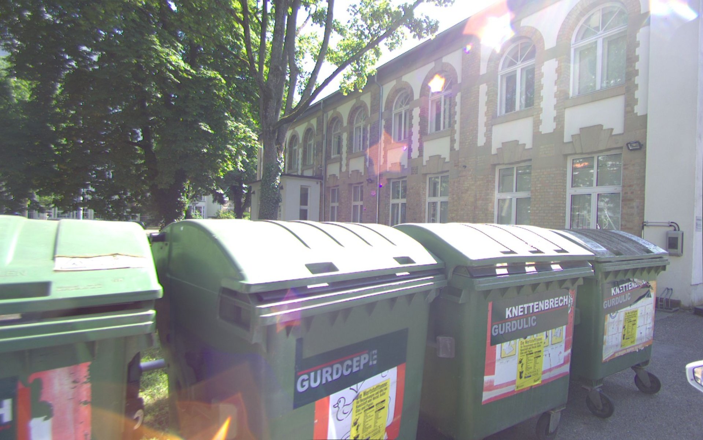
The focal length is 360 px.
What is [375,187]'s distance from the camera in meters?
15.2

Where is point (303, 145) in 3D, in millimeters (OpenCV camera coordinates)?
(-3053, -4424, 21600)

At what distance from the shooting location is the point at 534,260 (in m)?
2.22

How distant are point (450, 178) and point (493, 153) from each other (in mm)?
1733

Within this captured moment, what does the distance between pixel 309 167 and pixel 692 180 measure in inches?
653

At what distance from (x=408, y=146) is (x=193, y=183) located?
323 inches

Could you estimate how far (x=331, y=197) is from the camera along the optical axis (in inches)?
767

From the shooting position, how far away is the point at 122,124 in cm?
1339

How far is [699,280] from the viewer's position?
765 centimetres

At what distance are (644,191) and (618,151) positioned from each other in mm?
1084

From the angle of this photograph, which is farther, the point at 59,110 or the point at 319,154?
the point at 319,154

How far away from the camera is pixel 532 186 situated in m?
9.78

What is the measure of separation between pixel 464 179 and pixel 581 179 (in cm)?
320

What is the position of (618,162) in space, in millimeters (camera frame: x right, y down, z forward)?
(6061, -1323, 8270)

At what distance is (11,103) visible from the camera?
576 inches

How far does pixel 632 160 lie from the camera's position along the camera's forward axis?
311 inches

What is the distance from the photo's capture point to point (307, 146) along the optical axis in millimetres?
21812

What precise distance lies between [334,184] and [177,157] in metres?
7.83

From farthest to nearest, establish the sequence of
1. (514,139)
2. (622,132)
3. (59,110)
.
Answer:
(59,110) > (514,139) > (622,132)

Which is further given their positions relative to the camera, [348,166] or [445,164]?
[348,166]

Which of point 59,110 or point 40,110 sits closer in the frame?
point 40,110

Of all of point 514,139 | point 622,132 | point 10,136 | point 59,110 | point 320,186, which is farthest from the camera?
point 320,186

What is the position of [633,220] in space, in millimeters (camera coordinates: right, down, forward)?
(6127, -55, 7917)
